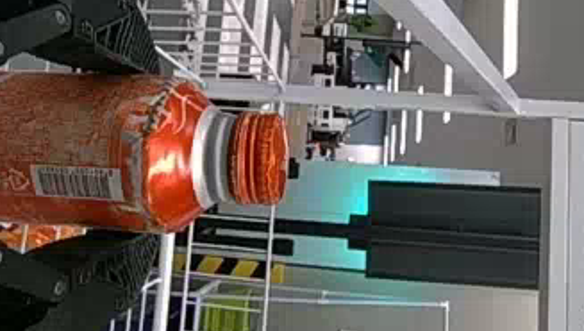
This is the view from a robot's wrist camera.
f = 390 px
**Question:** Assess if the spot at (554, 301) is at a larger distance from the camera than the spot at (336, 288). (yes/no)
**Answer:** No

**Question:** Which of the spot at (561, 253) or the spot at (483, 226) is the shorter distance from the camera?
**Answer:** The spot at (561, 253)

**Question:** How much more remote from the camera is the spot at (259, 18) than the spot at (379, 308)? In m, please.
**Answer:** 2.33 m

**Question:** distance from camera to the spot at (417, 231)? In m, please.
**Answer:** 1.24 m

